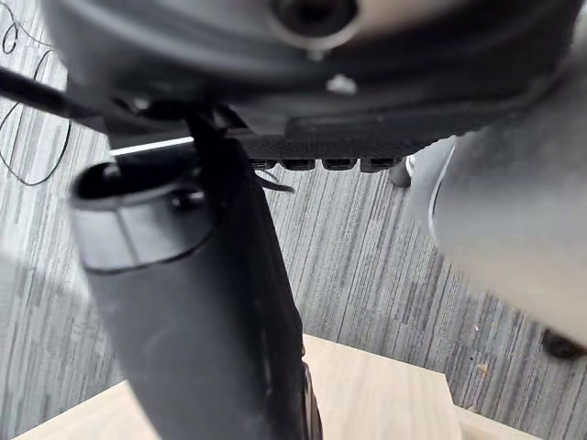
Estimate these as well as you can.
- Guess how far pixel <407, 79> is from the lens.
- 4.2 cm
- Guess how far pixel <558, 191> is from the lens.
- 6.8 cm
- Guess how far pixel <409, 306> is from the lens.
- 57.9 cm
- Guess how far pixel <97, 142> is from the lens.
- 87.8 cm
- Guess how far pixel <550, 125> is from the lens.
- 6.6 cm
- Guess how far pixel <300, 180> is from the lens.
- 65.8 cm
